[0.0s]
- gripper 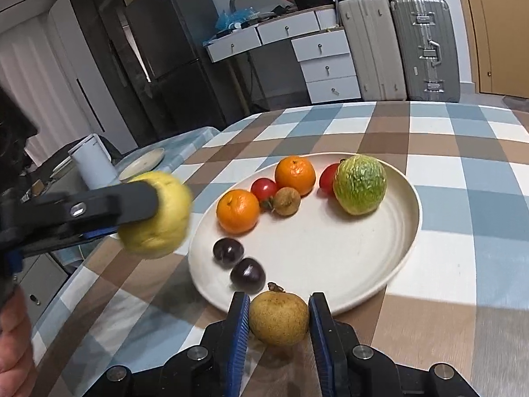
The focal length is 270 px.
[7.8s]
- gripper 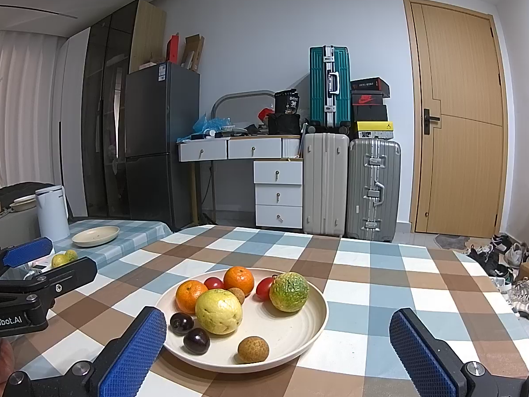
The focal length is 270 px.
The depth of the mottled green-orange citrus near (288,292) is 31 cm.
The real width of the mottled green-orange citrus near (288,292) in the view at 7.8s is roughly 5 cm.
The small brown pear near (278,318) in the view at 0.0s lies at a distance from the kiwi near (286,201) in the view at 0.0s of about 15 cm.
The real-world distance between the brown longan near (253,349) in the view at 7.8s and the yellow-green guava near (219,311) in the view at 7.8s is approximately 5 cm.
